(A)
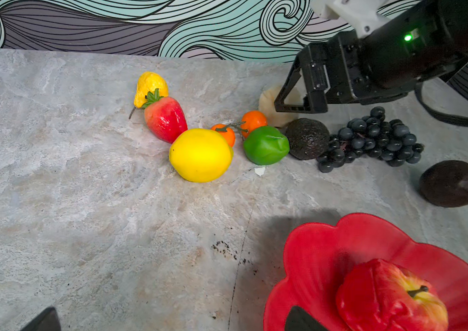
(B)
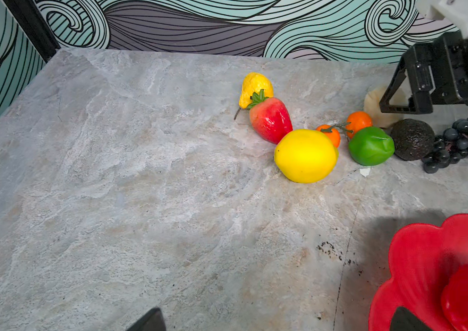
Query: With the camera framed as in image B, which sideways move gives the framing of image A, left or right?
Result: right
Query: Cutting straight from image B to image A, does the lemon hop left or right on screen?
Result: left
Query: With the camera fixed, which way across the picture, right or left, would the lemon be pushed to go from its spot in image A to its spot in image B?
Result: right
